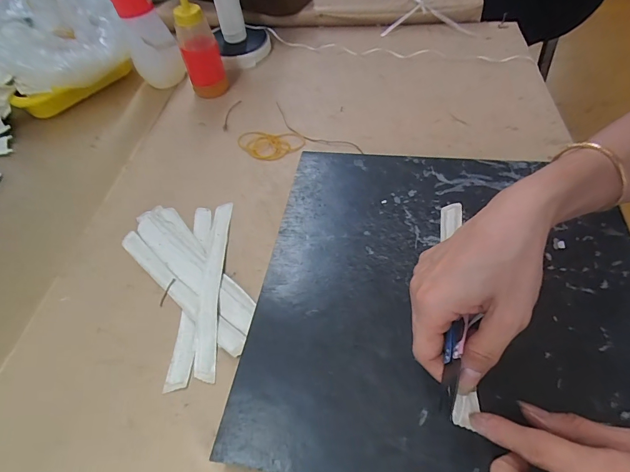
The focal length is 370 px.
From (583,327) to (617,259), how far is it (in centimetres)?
7.5

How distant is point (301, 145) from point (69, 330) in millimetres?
310

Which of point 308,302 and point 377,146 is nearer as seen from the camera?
point 308,302

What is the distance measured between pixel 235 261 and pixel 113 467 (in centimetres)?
18.3

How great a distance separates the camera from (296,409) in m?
0.26

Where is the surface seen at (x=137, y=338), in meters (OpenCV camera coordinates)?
(-0.154, 0.089, 0.322)

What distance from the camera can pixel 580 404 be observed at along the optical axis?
0.24 meters

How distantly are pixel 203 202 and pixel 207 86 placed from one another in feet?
0.70

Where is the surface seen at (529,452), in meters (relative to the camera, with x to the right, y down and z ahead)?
(0.118, 0.119, 0.203)

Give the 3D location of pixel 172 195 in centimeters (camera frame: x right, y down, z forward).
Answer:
(-16.2, -4.6, 42.1)

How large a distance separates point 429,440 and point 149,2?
604 millimetres

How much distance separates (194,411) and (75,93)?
19.40 inches

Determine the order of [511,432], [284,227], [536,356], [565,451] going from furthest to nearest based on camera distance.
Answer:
[284,227]
[536,356]
[511,432]
[565,451]

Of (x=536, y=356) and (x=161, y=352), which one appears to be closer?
(x=536, y=356)

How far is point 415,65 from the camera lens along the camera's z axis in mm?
554

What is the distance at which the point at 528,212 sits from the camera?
0.737ft

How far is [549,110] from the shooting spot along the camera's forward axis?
0.46m

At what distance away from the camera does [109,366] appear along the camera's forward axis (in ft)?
1.01

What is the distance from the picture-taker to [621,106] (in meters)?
1.61

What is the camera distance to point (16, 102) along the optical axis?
0.52 metres

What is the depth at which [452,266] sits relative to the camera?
0.23 meters

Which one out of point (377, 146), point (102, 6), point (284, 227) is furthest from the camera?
point (102, 6)
